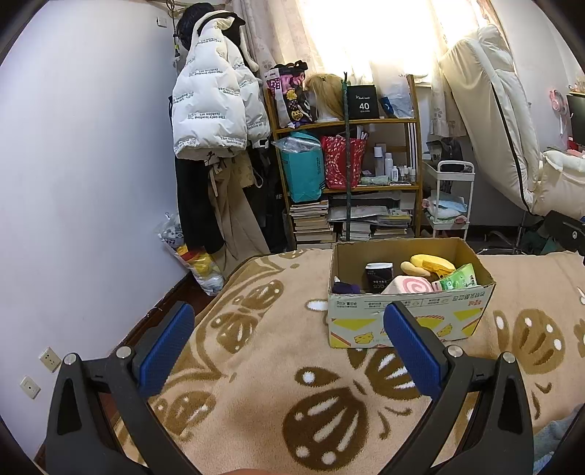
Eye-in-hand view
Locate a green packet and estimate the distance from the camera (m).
(459, 278), 0.249 m
